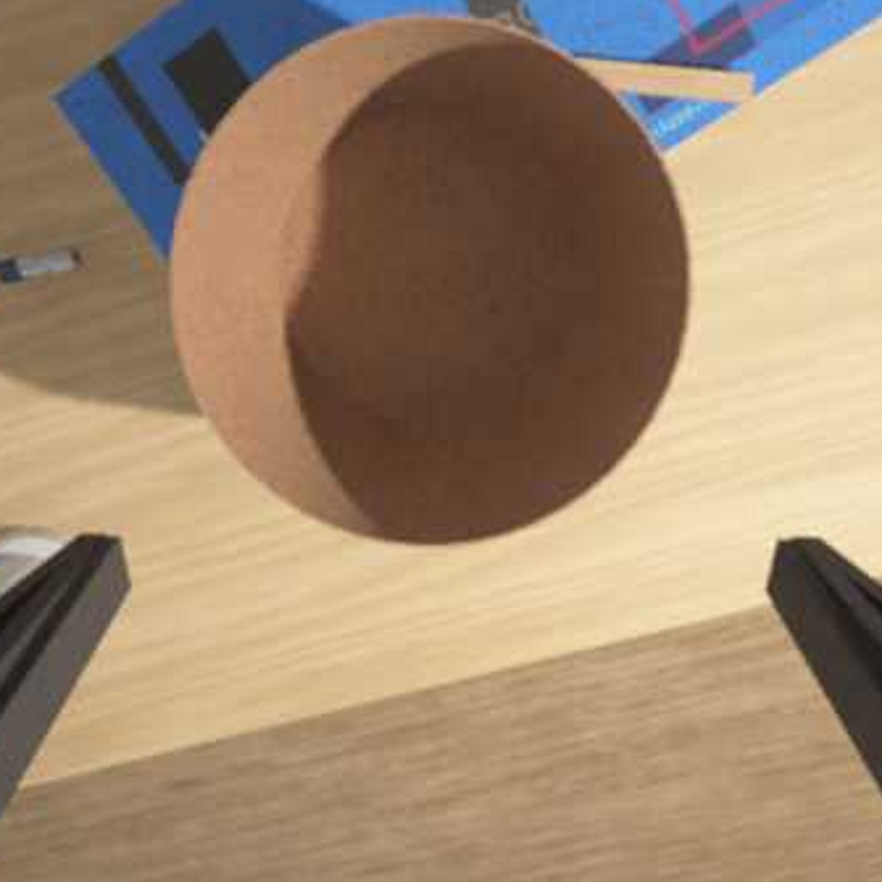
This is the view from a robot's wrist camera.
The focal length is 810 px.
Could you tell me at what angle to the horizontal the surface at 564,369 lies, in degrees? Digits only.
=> 76
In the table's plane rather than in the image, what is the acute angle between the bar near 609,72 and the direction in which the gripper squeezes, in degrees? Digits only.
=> 5
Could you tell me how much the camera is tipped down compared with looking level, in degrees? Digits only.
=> 74
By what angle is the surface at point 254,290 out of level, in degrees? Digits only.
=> 78
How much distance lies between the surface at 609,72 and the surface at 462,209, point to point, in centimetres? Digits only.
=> 11.4
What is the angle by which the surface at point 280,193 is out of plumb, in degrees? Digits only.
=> 15
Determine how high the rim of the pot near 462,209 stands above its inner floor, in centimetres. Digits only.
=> 16.5
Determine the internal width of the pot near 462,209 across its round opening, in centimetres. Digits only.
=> 23.2
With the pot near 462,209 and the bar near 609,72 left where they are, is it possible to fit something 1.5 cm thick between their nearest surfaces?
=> yes
